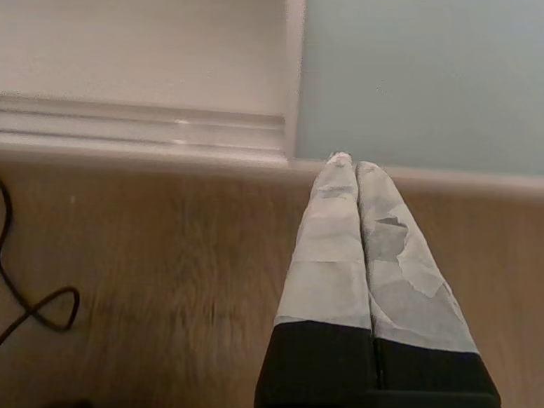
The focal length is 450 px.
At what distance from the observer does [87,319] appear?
859mm

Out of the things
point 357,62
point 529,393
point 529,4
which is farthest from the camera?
point 529,393

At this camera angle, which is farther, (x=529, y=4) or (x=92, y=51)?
(x=92, y=51)

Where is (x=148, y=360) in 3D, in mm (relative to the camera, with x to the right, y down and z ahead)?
(-220, 283, 839)

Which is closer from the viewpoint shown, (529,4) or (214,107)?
(529,4)

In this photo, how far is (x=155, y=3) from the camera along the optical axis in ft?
3.116

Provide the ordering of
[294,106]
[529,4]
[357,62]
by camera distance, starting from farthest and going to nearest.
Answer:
[294,106] → [357,62] → [529,4]

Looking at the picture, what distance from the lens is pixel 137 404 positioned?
0.818m

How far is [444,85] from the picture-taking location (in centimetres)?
56.4

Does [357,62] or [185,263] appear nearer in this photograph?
[357,62]

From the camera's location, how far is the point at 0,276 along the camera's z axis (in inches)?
34.53

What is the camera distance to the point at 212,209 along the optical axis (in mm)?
915

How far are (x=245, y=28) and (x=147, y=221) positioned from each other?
44.2cm

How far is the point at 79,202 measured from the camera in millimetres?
919

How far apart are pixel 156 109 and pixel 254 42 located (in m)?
0.241

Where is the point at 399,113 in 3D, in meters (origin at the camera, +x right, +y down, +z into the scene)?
(0.188, -0.133, 0.646)

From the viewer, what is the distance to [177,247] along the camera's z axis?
895mm

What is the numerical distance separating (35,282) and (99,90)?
380mm

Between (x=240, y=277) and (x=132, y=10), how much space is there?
23.20 inches

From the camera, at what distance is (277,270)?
0.881m

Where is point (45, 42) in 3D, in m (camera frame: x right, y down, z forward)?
(-0.445, -0.320, 0.925)

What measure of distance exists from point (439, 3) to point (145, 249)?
680mm

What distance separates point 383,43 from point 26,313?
77.6cm
